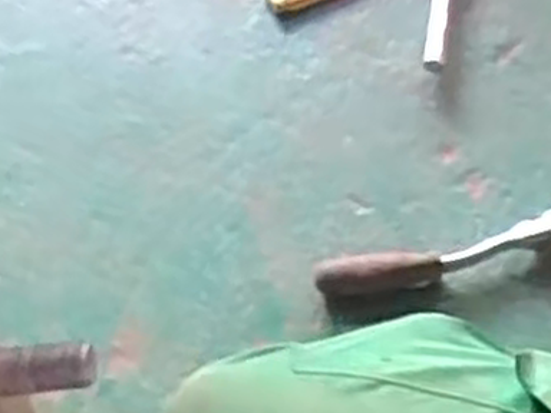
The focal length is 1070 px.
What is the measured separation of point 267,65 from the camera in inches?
41.52

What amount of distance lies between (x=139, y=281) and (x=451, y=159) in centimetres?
30.2

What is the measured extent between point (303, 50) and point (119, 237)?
0.256 m

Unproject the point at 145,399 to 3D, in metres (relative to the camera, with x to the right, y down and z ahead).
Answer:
(-0.108, 0.161, 0.917)

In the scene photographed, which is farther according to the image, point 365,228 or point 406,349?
point 365,228

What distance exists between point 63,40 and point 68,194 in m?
0.175

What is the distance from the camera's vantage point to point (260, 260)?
0.958m

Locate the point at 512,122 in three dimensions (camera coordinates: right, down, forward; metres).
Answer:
(0.222, -0.078, 0.990)

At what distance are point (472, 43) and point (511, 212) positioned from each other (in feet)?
0.594

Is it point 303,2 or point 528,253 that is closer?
point 528,253

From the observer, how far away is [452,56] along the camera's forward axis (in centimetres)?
101.7

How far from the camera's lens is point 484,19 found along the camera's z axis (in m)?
1.031

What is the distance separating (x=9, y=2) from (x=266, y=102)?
31.2 centimetres

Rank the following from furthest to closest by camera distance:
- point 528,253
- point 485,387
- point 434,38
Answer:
point 434,38, point 528,253, point 485,387

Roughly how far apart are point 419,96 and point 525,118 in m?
0.102

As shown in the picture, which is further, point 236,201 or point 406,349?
point 236,201

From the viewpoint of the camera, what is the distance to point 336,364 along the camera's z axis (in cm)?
63.9

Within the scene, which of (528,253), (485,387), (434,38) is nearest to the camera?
(485,387)

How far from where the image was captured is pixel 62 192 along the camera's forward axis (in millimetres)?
1019

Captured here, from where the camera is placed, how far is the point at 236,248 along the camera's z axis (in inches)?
38.05

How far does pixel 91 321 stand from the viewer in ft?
3.118

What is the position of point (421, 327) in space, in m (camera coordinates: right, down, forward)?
(0.090, 0.075, 0.661)

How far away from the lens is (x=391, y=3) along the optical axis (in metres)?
1.069
